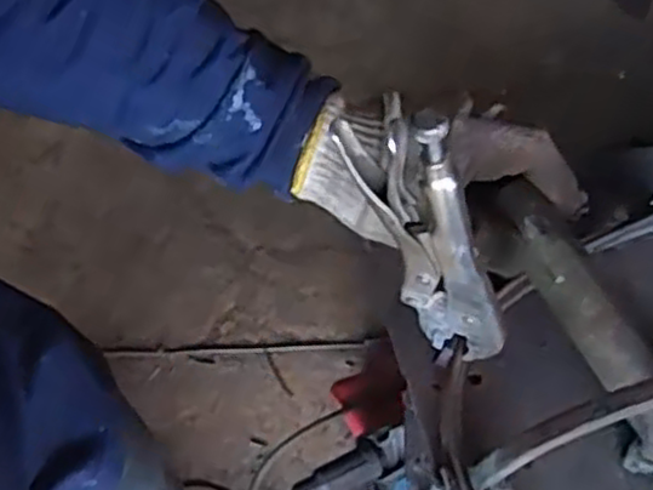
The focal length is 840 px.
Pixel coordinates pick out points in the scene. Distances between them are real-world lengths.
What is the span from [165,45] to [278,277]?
101.0cm

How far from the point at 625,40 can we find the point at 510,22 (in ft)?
0.76

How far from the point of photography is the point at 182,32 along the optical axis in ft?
1.28

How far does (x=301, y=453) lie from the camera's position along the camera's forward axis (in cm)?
125.1

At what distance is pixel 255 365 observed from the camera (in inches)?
51.54

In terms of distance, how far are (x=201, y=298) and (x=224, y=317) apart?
5.3 cm

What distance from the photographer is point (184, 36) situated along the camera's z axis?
38.9 centimetres

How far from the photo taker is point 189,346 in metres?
1.31

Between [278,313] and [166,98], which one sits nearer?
[166,98]

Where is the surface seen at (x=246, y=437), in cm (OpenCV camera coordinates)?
(-12.0, 28.8, 125.7)

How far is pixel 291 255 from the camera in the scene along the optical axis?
4.599 feet

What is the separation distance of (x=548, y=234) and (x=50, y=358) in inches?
11.19

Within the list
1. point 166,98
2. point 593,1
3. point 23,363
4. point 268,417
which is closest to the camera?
point 166,98

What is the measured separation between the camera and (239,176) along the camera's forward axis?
1.450 ft

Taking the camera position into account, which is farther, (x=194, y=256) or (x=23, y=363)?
(x=194, y=256)

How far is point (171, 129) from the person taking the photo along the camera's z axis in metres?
0.41

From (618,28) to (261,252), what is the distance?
2.939ft

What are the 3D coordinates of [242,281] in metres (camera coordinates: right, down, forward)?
(-0.138, 0.061, 1.387)

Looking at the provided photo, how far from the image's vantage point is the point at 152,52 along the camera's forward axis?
0.38 metres

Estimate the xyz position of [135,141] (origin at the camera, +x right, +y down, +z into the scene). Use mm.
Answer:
(-98, -53, 431)

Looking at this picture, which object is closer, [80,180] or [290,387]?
[290,387]

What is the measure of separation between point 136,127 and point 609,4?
5.064 ft

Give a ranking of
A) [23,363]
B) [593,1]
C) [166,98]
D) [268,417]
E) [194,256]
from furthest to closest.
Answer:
[593,1], [194,256], [268,417], [23,363], [166,98]
